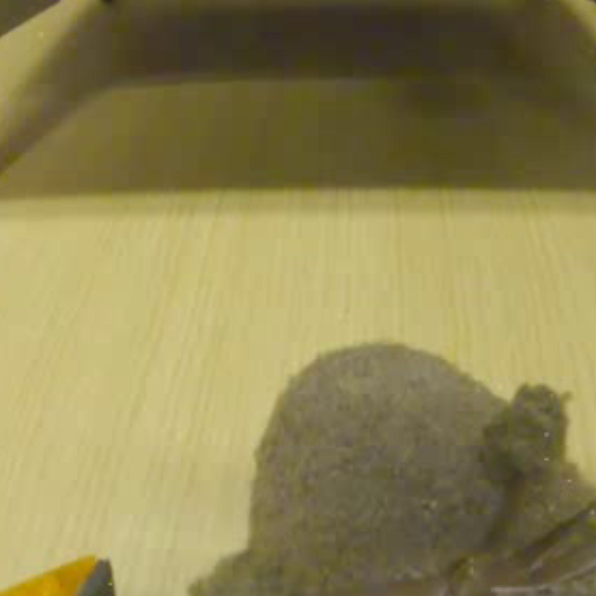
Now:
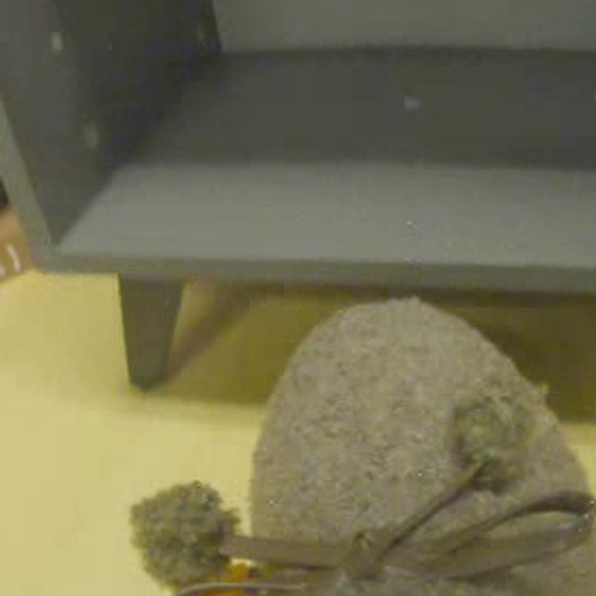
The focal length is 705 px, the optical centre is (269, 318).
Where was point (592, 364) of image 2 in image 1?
[512, 142]
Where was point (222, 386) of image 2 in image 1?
[49, 178]
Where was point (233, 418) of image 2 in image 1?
[62, 211]
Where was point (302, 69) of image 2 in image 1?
out of view
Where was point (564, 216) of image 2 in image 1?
out of view
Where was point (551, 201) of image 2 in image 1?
out of view
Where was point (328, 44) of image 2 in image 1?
out of view
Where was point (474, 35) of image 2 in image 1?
out of view
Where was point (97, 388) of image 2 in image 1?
out of view
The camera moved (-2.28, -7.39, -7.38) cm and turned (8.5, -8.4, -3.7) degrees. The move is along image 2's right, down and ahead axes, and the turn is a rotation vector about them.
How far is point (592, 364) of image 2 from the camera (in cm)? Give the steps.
Same point in image 1: (512, 142)
Lens distortion: too large to triangulate
Depth ≈ 37.1 cm
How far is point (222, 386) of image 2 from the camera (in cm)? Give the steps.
Same point in image 1: (49, 178)
Lens distortion: too large to triangulate
Depth ≈ 40.0 cm
